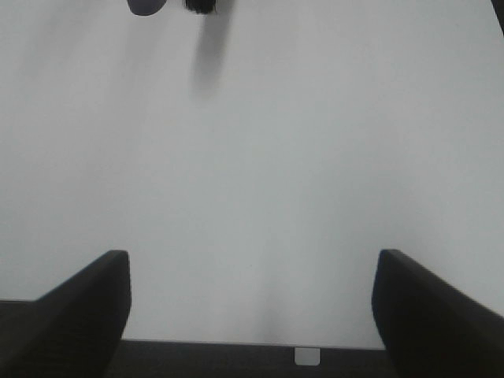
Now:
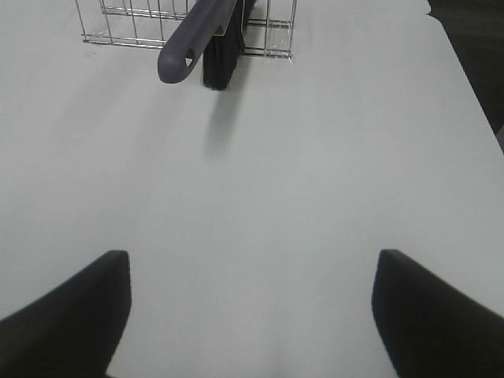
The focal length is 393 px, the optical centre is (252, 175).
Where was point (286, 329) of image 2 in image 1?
[285, 281]
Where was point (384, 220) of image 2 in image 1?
[389, 160]
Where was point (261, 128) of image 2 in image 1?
[254, 59]
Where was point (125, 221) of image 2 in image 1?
[110, 174]
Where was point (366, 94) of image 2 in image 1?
[373, 12]
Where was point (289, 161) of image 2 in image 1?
[286, 97]
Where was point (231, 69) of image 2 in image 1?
out of view
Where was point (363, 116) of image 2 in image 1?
[369, 40]
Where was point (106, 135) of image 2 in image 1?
[80, 73]
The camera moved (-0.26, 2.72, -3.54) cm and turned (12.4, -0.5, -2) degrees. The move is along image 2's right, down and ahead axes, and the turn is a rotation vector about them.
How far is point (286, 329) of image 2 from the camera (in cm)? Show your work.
In image 1: (285, 281)
Lens distortion: small
With the camera's turn undone = (285, 281) rotated by (-12.4, 0.5, 2) degrees = (286, 381)
Parallax in y = 381 − 329 = 52 px
Pixels from centre = 381 − 175 = 206 px
Depth = (focal length × move down − pixels from centre × move ahead) ÷ parallax = (393 × 2.72 − 206 × (-3.54)) ÷ 52 = (1068.96 − (-729.24)) ÷ 52 = 1798.2 ÷ 52 = 34.6 cm
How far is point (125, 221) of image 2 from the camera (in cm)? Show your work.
In image 1: (110, 174)
Lens distortion: small
With the camera's turn undone = (110, 174) rotated by (-12.4, 0.5, 2) degrees = (109, 255)
Parallax in y = 255 − 221 = 34 px
Pixels from centre = 255 − 175 = 80 px
Depth = (focal length × move down − pixels from centre × move ahead) ÷ parallax = (393 × 2.72 − 80 × (-3.54)) ÷ 34 = (1068.96 − (-283.2)) ÷ 34 = 1352.16 ÷ 34 = 39.8 cm
